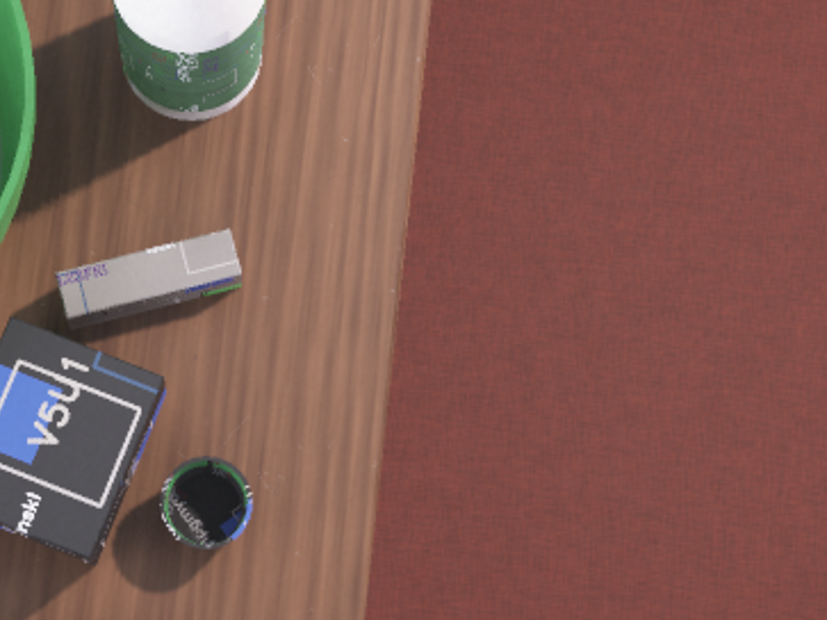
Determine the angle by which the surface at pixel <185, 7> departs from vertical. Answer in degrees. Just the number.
29

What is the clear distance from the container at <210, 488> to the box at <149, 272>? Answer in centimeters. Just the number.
7

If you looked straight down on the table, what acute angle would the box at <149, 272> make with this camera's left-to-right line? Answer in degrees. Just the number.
16

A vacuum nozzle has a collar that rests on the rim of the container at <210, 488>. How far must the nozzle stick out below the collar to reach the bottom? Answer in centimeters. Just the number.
3

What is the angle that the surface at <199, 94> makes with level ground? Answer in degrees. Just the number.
90

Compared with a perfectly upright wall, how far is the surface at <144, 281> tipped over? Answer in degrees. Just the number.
90

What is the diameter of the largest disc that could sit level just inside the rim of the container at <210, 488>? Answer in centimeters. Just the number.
4

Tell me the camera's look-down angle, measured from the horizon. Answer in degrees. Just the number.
79

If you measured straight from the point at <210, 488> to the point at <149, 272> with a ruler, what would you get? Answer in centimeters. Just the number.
10

